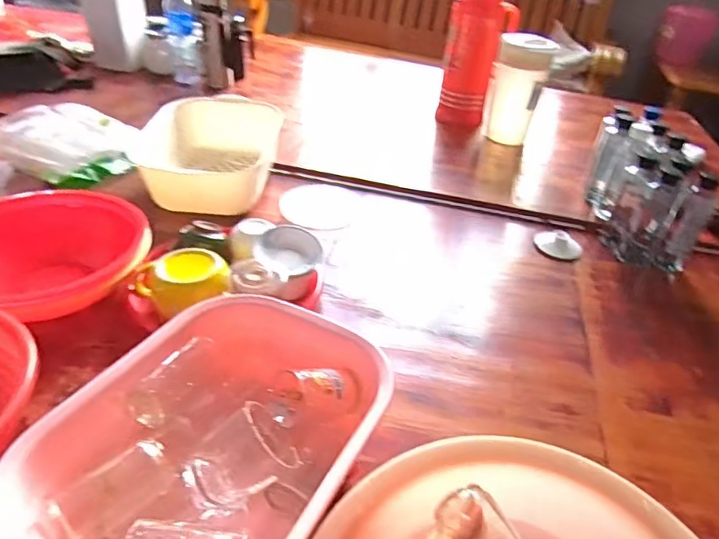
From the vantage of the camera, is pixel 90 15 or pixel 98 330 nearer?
pixel 98 330

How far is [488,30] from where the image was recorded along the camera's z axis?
3.967ft

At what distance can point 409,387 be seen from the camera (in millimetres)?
629

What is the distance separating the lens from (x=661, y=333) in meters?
0.733

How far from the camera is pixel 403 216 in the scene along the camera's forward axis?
99.9 centimetres

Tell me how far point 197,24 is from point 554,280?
1097mm

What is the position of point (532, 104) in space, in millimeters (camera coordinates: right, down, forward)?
(398, -379, 1160)

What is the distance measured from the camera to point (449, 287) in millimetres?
816

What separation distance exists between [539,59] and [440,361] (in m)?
0.781

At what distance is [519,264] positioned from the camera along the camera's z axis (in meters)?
0.851

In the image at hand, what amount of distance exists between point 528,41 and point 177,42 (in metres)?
0.840

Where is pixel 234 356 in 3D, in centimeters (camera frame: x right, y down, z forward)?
(-12.9, 9.1, 55.2)

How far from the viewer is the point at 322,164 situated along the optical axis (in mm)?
1082

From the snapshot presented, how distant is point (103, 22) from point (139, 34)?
8.3 cm

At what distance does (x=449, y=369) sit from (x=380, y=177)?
20.69 inches

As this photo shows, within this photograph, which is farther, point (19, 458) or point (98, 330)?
point (98, 330)

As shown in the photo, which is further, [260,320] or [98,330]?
[98,330]

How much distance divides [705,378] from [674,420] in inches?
4.27

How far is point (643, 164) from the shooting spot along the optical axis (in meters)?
0.852

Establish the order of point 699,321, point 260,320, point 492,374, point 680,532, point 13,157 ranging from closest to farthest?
point 680,532 → point 260,320 → point 492,374 → point 699,321 → point 13,157

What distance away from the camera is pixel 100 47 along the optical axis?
1408 millimetres

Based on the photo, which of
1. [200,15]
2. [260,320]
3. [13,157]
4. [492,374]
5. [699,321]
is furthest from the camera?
[200,15]

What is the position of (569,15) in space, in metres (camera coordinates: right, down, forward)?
(0.991, -1.194, 2.362)
